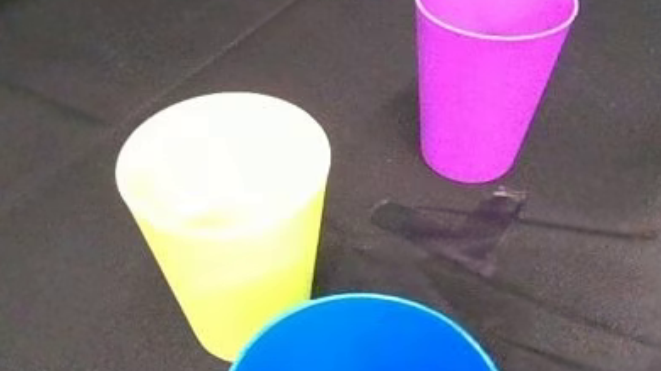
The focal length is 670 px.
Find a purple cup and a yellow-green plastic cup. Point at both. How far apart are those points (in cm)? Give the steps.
Purple cup: at (492, 16), depth ≈ 29.7 cm
Yellow-green plastic cup: at (224, 171), depth ≈ 23.1 cm
Gap in the image plane ≈ 13.3 cm
Depth gap = 29.7 - 23.1 = 6.6 cm
Total distance = √(gap in the image plane² + depth gap²) = √(13.3² + 6.6²) = 14.8 cm
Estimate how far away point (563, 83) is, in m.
0.360
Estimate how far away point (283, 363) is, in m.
0.169
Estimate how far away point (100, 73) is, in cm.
37.5
